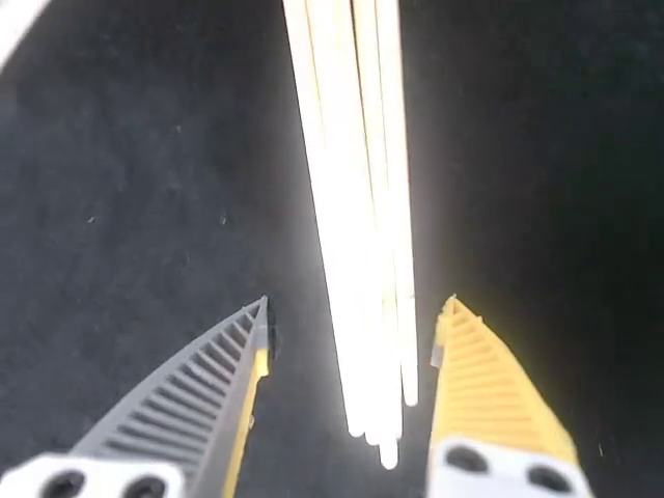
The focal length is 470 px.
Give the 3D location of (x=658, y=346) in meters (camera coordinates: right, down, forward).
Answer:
(0.106, 0.032, 0.147)

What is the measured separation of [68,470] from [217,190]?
0.300 ft

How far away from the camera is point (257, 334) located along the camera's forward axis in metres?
0.112

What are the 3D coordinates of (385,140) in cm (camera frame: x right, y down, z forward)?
(1.7, -2.6, 12.0)

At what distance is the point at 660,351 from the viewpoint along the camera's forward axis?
0.148 meters

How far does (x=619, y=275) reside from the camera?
144 mm

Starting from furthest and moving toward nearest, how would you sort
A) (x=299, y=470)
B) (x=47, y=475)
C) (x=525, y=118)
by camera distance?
(x=299, y=470) → (x=525, y=118) → (x=47, y=475)

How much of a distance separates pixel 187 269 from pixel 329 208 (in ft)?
0.181

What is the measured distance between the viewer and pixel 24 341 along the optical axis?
0.540 feet

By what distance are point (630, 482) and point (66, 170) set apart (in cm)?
21.2

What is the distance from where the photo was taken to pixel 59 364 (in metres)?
0.165

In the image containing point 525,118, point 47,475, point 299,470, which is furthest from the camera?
point 299,470

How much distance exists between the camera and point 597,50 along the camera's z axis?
0.131 meters

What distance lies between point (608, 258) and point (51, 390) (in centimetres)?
19.0

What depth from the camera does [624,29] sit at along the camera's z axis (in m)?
0.129

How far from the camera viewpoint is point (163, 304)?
15.6 cm

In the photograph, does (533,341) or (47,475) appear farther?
(533,341)

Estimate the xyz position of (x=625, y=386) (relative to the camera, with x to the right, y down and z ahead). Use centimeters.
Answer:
(9.7, 4.6, 15.1)

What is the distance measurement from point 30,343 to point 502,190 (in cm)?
16.5

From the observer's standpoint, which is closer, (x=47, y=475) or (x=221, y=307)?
(x=47, y=475)

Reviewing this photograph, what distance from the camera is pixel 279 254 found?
0.489 ft

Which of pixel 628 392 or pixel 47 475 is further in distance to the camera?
pixel 628 392

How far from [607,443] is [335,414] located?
0.090 metres
